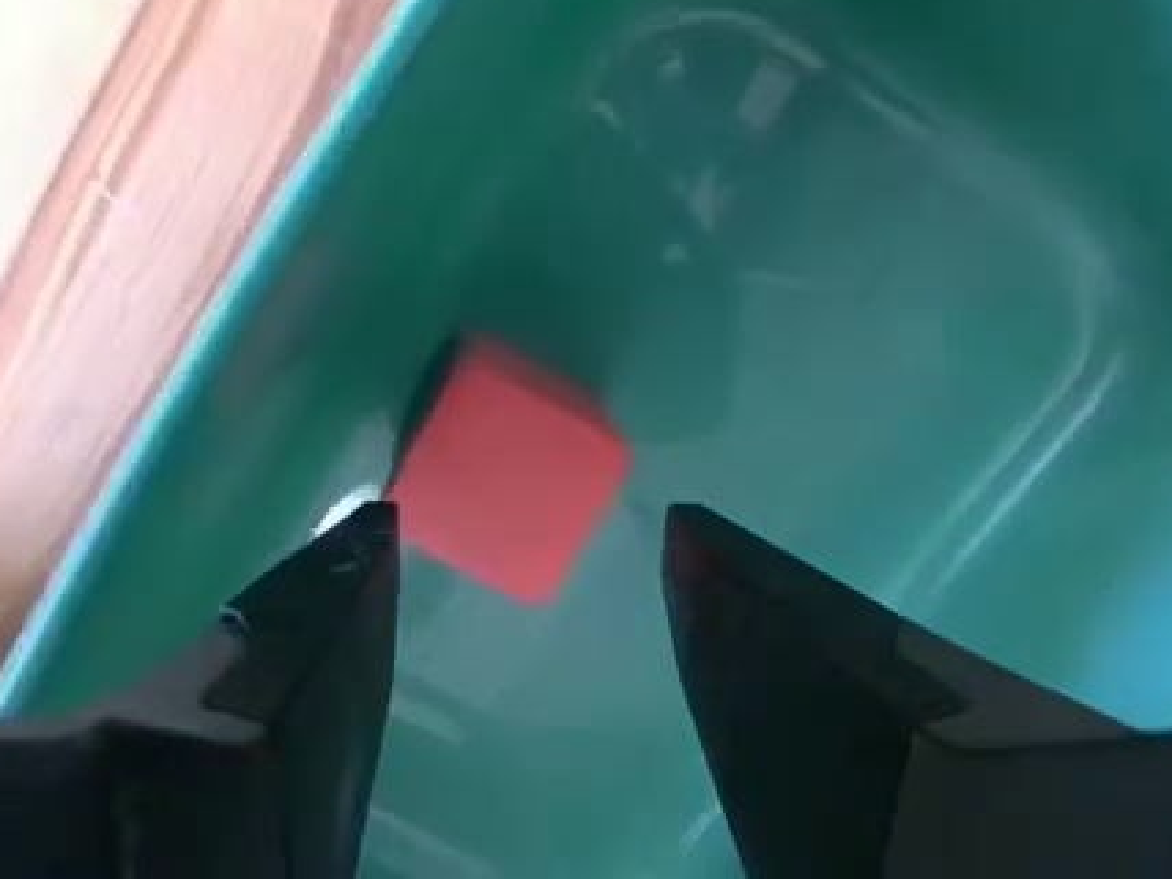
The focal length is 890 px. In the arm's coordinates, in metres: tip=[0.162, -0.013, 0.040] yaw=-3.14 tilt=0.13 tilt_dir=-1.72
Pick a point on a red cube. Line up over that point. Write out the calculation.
Red cube: pixel (518, 458)
Going straight down, the gripper lands at: (531, 485)
Gap right in the picture ~ -0.002 m
Gap up in the picture ~ 0.004 m
Picture right, in the arm's axes = (cos(yaw), sin(yaw)) = (cos(-3.14), sin(-3.14)) = (-1.000, -0.002)
Picture up, in the arm's axes = (-sin(yaw), cos(yaw)) = (0.002, -1.000)
Move = gap right * picture right + gap up * picture up = -0.002 * (-1.000, -0.002) + 0.004 * (0.002, -1.000) = (0.002, -0.004) m
Target = tip + move = (0.162, -0.013) + (0.002, -0.004) = (0.164, -0.017) m
Distance to move = sqrt(0.002**2 + (-0.004)**2) = 0.004 m
Lined up to begin with (within 0.02 m)? 0.004 < 0.02, so yes
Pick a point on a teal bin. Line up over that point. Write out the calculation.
Teal bin: pixel (852, 162)
Going straight down, the gripper lands at: (531, 485)
Gap right in the picture ~ 0.057 m
Gap up in the picture ~ 0.048 m
Picture right, in the arm's axes = (cos(yaw), sin(yaw)) = (cos(-3.14), sin(-3.14)) = (-1.000, -0.002)
Picture up, in the arm's axes = (-sin(yaw), cos(yaw)) = (0.002, -1.000)
Move = gap right * picture right + gap up * picture up = 0.057 * (-1.000, -0.002) + 0.048 * (0.002, -1.000) = (-0.057, -0.048) m
Target = tip + move = (0.162, -0.013) + (-0.057, -0.048) = (0.105, -0.061) m
Distance to move = sqrt((-0.057)**2 + (-0.048)**2) = 0.075 m
Lined up to begin with (within 0.02 m)? 0.075 >= 0.02, so no
